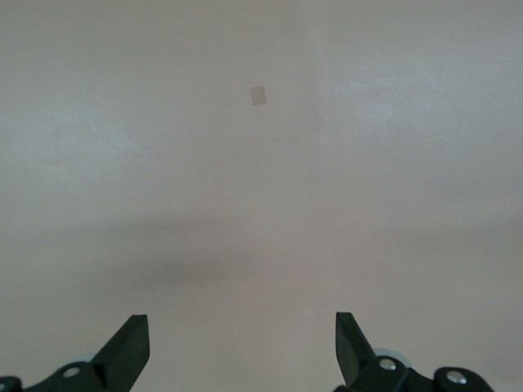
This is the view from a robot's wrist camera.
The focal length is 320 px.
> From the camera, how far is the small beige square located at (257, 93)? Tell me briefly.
It's roughly 21.3 inches from the lens.
